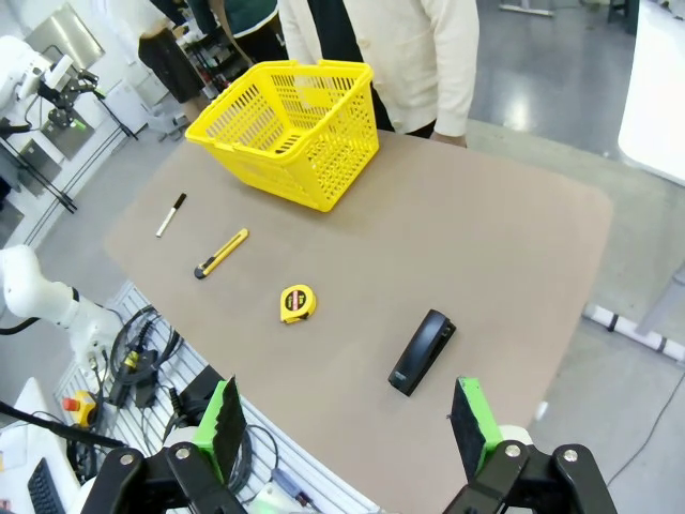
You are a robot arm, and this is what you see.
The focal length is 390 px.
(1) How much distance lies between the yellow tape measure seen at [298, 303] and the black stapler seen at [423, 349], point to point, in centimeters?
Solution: 23.1 cm
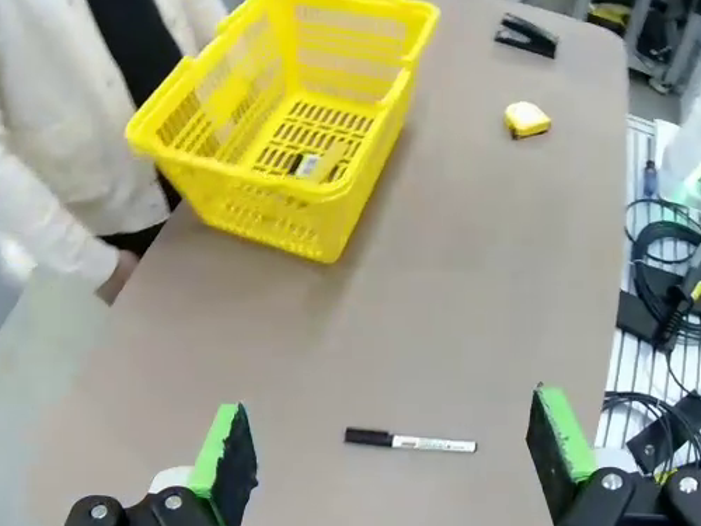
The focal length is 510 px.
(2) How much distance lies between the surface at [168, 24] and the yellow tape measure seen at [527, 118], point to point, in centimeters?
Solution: 54.8 cm
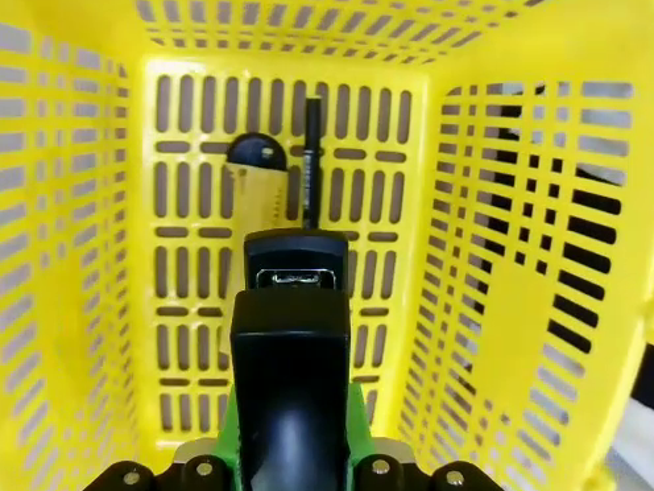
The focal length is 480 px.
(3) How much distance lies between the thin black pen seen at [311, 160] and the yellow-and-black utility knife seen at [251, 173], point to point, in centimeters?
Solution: 3.9 cm
